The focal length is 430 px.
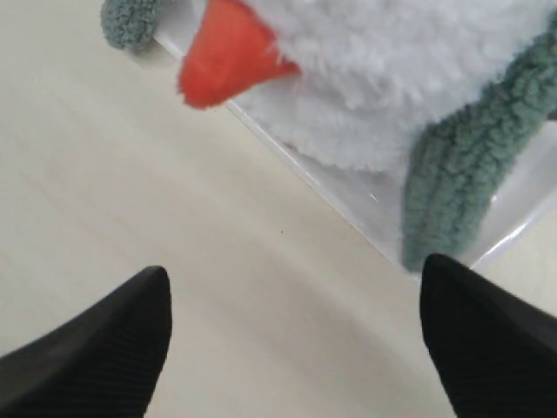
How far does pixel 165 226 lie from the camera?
28.0 cm

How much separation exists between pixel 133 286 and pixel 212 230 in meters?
0.173

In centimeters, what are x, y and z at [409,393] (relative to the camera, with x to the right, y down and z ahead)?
(7.8, 12.0, 25.7)

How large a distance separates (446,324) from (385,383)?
0.187 metres

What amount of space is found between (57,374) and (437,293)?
7.8cm

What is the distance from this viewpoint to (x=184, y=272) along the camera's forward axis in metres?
0.279

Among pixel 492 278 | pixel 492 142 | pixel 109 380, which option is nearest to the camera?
pixel 109 380

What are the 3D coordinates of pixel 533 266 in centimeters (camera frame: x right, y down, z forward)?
(14.2, 4.1, 24.0)

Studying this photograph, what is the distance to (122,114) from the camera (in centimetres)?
28.1

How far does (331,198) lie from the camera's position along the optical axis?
25.9cm

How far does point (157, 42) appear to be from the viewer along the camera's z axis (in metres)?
0.274

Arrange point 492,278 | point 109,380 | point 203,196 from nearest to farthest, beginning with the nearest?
point 109,380
point 492,278
point 203,196

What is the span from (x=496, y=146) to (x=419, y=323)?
0.063 metres

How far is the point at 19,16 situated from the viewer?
291 mm

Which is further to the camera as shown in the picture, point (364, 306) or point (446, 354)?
point (364, 306)

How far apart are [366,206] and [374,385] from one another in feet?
0.354

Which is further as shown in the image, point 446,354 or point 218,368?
point 218,368

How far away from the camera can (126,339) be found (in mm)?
84

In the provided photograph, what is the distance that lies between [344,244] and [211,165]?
9.6 cm

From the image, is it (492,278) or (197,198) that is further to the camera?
(197,198)

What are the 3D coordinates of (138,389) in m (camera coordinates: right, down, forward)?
(-0.029, 0.041, 0.089)

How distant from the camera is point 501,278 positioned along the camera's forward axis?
24.4 cm

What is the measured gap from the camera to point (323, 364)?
0.871ft
